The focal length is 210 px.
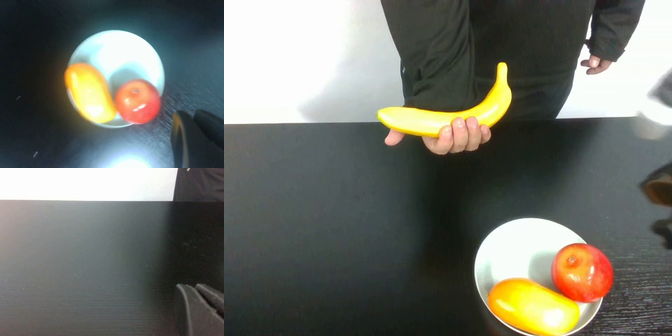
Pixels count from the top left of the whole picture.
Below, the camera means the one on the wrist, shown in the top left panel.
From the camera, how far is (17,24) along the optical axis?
0.38m

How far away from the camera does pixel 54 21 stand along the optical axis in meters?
0.39

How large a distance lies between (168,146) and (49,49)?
28.3 centimetres

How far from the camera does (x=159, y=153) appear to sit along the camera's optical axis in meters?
0.39

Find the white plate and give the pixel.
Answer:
(123, 45)

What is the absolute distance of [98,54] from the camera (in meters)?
0.39

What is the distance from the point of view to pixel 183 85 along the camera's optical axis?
417 millimetres

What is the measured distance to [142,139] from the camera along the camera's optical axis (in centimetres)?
38.8

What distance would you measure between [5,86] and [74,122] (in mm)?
133

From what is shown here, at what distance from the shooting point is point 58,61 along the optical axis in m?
0.38

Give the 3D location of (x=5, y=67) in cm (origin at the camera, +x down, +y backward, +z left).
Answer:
(-3.2, -36.8, 18.0)

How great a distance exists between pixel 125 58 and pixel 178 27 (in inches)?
5.30

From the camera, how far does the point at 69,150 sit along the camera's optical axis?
0.36 metres

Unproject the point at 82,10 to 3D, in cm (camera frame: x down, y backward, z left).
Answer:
(-14.6, -40.5, 5.0)

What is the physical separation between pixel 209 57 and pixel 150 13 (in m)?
0.15
